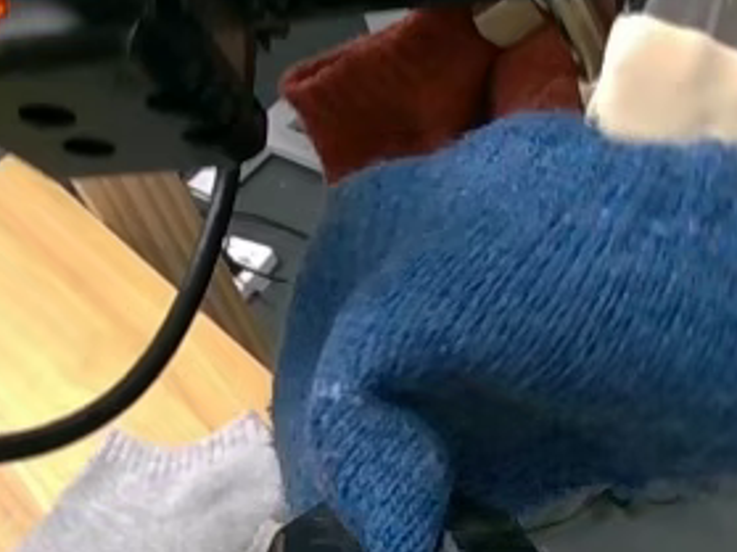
Distance from camera to pixel [627, 352]: does it exceed 50 mm? Answer in JSON.
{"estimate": true}
Distance from camera to pixel [157, 101]: does it exceed 200 mm? Answer in JSON.
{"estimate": false}
Distance from camera to pixel [265, 22]: does it exceed 300 mm? Answer in JSON.
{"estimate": false}
Distance from camera to pixel [352, 355]: does it exceed 50 mm? Answer in JSON.
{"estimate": true}
